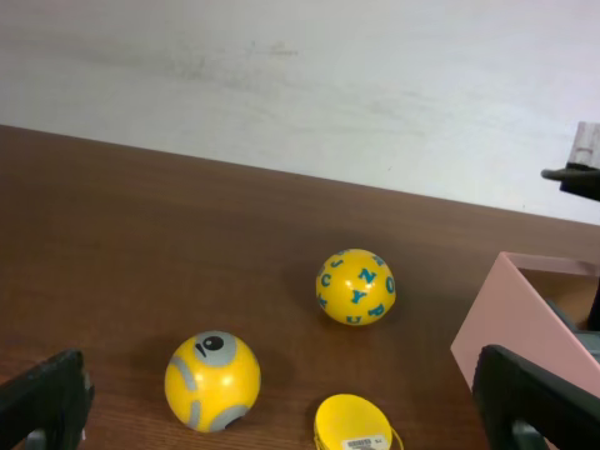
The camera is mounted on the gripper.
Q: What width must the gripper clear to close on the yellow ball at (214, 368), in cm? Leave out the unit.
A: 5.5
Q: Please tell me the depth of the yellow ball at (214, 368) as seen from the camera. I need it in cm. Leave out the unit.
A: 22.8
